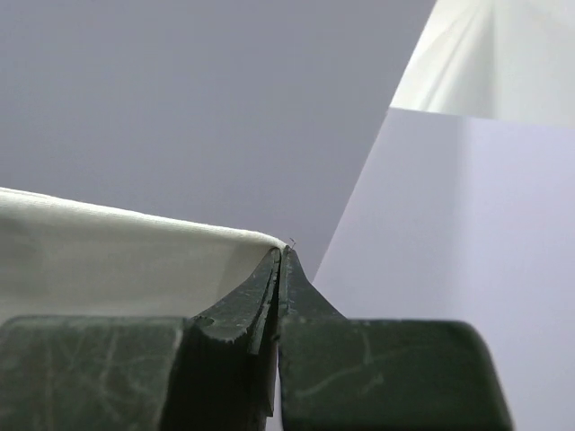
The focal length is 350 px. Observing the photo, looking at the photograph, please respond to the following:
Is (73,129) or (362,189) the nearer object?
(73,129)

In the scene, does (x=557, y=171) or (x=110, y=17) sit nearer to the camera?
(x=557, y=171)

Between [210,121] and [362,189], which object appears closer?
[210,121]

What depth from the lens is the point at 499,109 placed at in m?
0.632

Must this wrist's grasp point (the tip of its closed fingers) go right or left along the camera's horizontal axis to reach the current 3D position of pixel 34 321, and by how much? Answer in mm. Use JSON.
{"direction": "left", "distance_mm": 20}

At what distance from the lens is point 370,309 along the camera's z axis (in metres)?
0.687

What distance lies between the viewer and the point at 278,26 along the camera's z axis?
0.710 m

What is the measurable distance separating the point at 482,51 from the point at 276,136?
45.7cm

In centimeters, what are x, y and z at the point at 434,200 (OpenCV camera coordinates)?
(25.3, -2.4, 63.7)

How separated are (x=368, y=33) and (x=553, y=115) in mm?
393

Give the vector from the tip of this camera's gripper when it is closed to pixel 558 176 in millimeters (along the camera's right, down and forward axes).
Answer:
(361, -69, 322)

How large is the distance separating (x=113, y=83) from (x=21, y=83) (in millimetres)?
167

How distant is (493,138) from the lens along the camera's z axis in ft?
1.870

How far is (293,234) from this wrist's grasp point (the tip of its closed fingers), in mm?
706

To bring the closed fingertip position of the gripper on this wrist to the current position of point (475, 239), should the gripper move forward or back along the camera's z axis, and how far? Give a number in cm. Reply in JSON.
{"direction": "forward", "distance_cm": 39.4}

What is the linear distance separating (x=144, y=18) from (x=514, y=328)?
80.6 centimetres

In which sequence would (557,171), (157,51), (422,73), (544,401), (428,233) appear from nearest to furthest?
(544,401) → (557,171) → (428,233) → (157,51) → (422,73)

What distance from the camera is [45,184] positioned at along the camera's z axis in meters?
0.726

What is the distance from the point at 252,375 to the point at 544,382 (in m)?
0.498

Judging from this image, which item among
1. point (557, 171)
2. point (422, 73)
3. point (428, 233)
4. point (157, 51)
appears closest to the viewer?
point (557, 171)

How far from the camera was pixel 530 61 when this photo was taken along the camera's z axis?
604 mm

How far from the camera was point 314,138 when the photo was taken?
31.24 inches

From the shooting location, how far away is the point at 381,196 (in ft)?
2.515

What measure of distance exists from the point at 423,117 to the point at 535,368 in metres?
0.492

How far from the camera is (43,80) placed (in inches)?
26.48

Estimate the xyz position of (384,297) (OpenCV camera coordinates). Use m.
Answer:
(0.170, 0.158, 0.663)

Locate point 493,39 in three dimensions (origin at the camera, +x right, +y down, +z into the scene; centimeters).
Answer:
(39.6, -34.7, 69.4)
